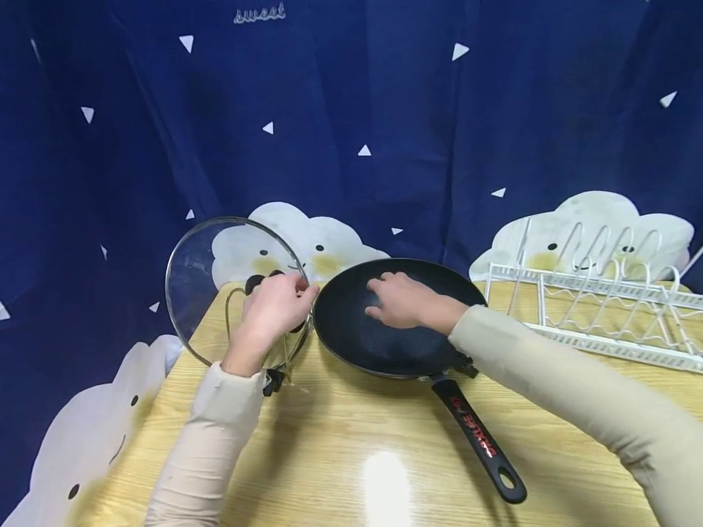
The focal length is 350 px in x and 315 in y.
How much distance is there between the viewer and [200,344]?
0.726 meters

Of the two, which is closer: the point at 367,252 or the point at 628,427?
the point at 628,427

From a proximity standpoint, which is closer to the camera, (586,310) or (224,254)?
(586,310)

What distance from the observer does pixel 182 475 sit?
1.095 feet

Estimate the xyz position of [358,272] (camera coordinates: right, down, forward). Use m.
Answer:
(0.015, 0.022, 0.749)

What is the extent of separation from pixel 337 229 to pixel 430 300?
38.1cm

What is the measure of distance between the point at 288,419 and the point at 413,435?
195 millimetres

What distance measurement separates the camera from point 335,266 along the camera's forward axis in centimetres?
80.7

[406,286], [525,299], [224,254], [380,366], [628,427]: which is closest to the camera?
[628,427]

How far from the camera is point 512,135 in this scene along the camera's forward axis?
0.576m

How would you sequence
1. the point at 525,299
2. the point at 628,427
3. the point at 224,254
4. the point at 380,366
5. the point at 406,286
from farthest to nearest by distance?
1. the point at 224,254
2. the point at 525,299
3. the point at 380,366
4. the point at 406,286
5. the point at 628,427

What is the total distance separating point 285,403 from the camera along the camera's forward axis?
57.6 centimetres

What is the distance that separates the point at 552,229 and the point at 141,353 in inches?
31.04

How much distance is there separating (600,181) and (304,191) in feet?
1.740

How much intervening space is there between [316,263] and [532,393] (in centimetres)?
55.0

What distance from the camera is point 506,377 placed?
361mm

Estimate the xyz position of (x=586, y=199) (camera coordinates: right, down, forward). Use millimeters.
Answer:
(425, -130, 653)

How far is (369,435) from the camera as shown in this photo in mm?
526

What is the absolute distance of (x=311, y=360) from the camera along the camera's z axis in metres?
0.649

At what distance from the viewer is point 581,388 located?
1.028ft

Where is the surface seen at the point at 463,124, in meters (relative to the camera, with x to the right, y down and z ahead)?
(0.179, -0.248, 0.569)

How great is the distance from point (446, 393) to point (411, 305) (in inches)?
6.25

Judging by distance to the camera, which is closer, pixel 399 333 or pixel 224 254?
pixel 399 333
